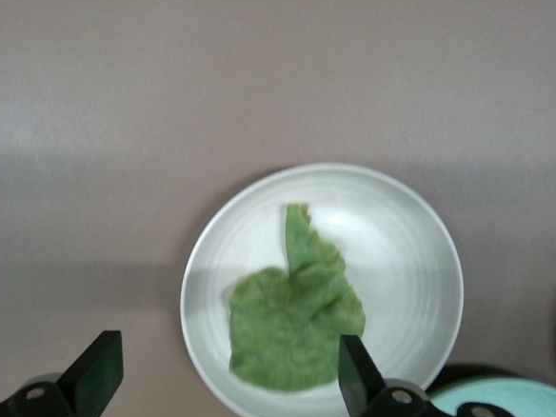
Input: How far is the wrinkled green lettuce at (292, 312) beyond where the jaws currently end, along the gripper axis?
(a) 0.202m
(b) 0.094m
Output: b
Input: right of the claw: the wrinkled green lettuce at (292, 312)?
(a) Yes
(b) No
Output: a
